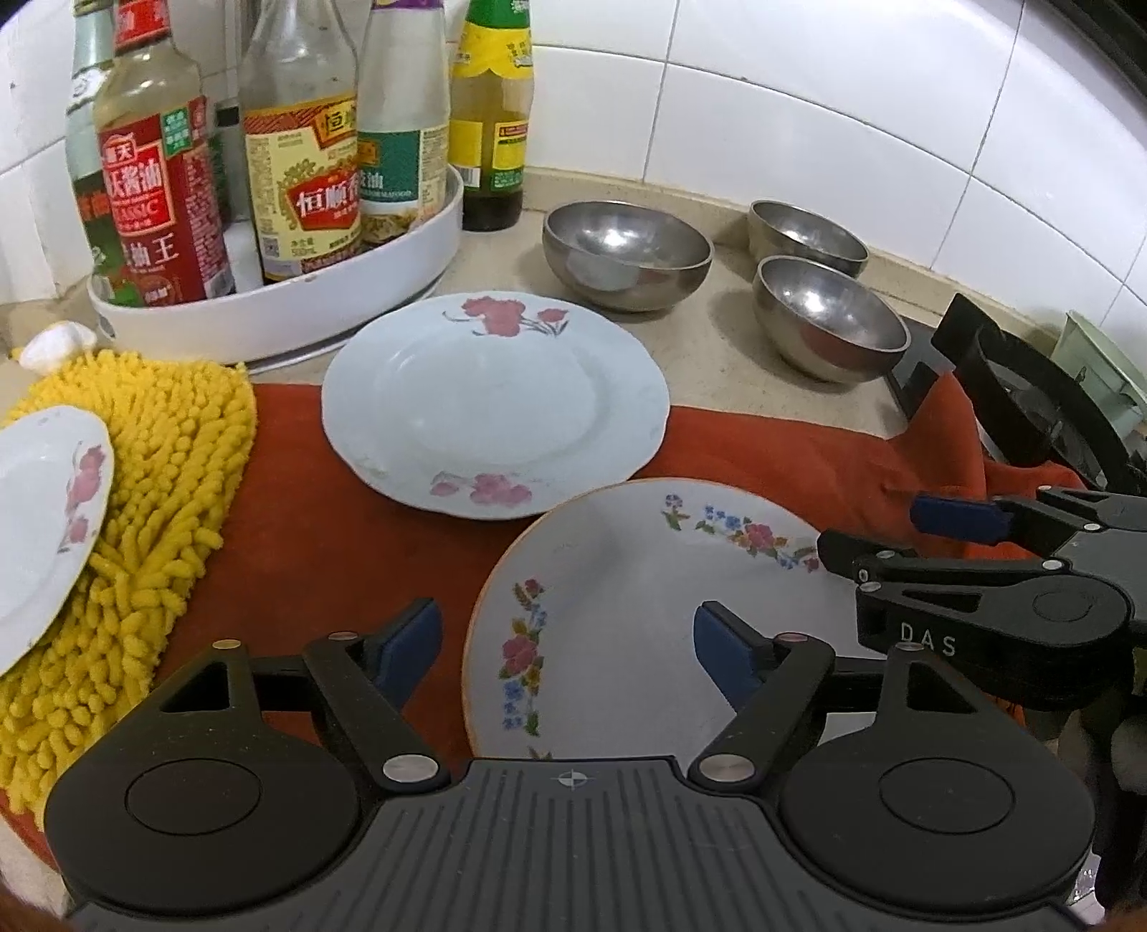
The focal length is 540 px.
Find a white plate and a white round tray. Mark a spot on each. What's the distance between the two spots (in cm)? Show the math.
White plate: at (492, 406), depth ≈ 26.7 cm
White round tray: at (260, 322), depth ≈ 24.3 cm
Difference across the image ≈ 13.5 cm
Depth difference = 26.7 − 24.3 = 2.4 cm
Straight-line distance = √(difference across the image² + depth difference²) = √(13.5² + 2.4²) = 13.7 cm
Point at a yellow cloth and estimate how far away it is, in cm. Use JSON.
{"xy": [181, 422], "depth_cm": 21.9}
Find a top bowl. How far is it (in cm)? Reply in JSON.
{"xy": [599, 260], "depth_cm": 30.1}
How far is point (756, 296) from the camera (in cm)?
31.8
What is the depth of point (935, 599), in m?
0.125
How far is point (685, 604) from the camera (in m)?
0.204
